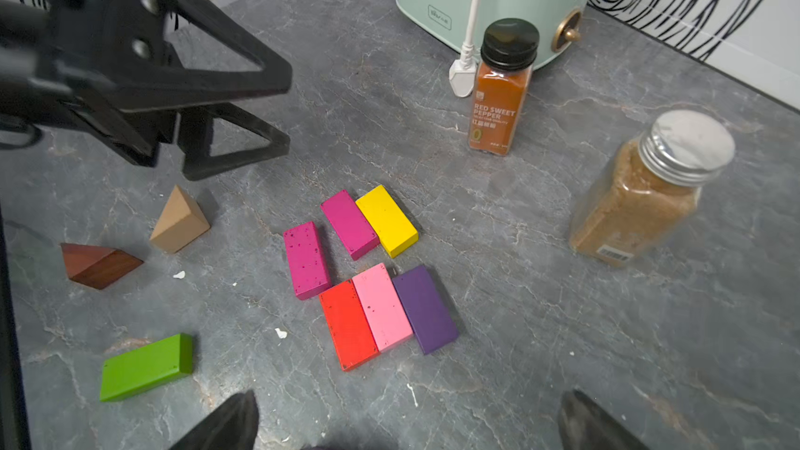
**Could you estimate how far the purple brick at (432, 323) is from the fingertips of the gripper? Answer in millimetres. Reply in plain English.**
147 mm.

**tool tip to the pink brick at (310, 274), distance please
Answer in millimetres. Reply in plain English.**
190 mm away.

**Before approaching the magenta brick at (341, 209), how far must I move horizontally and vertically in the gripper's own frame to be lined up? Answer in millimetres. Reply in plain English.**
The gripper should go 65 mm to the left and 29 mm down.

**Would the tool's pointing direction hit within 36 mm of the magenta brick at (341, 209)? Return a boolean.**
False

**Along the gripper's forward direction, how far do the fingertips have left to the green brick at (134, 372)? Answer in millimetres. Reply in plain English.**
Estimated 106 mm.

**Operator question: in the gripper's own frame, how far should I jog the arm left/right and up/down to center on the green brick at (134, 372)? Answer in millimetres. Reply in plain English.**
The sideways and vertical offset from the gripper's axis to the green brick at (134, 372) is 212 mm to the left and 113 mm down.

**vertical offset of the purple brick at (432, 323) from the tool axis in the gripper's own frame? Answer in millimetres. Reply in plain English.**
The up/down move of the end effector in its own frame that lines it up with the purple brick at (432, 323) is 81 mm down.

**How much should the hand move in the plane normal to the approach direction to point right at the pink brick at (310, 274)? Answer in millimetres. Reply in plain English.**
To line the gripper up with the pink brick at (310, 274) in its own frame, it should move 85 mm to the left and 64 mm down.

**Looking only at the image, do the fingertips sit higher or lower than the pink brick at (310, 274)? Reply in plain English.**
In the image, the fingertips appear lower than the pink brick at (310, 274).

